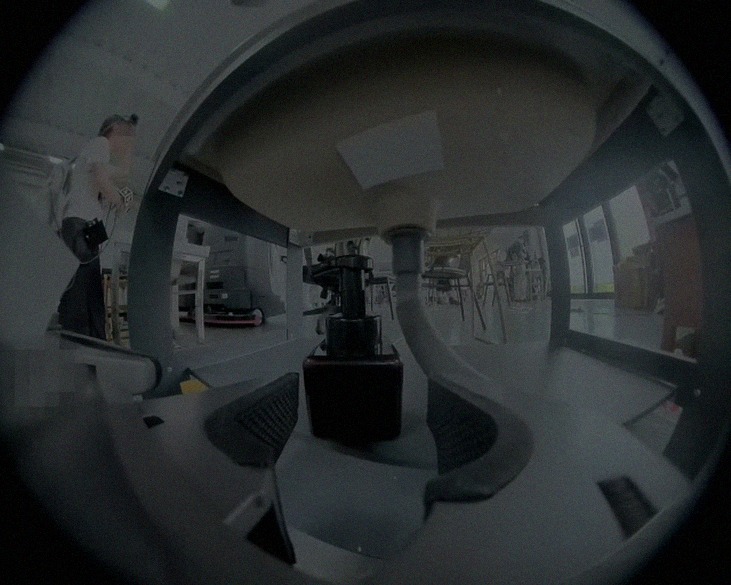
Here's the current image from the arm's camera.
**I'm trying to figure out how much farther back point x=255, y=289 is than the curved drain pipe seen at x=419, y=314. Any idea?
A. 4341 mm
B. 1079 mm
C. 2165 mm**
B

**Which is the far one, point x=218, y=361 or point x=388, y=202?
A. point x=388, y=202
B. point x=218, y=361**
B

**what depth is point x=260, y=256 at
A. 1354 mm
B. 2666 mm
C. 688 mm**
A

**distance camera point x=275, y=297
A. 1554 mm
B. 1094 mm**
A

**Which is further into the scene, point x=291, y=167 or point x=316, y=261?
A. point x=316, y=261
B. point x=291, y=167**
A

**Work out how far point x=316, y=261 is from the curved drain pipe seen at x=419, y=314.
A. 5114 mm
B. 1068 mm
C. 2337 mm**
B

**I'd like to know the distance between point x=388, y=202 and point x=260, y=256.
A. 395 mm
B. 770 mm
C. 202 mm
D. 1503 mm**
D

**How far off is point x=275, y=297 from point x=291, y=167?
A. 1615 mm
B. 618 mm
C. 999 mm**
A

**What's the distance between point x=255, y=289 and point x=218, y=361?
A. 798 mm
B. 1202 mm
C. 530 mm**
B

